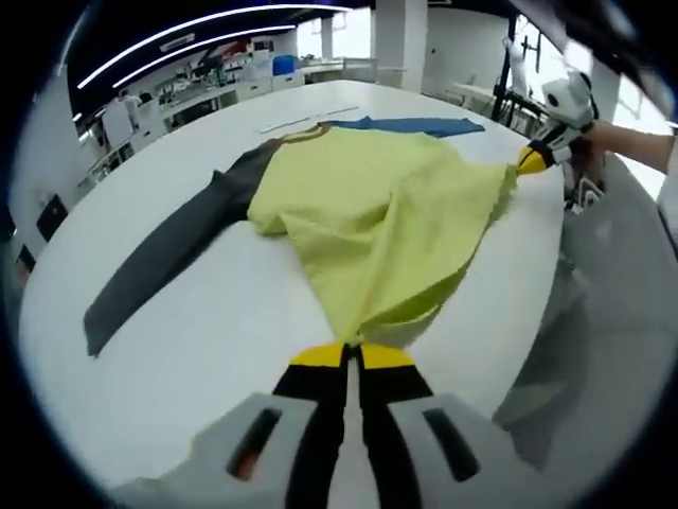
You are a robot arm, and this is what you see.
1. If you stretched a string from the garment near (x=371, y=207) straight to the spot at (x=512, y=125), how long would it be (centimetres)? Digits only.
226.3
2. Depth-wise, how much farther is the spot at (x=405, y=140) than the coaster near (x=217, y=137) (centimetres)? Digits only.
Coaster not found.
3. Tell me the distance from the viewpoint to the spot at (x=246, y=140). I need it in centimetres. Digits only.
40.6
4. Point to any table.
(x=191, y=318)
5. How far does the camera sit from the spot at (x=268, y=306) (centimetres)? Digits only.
16.8
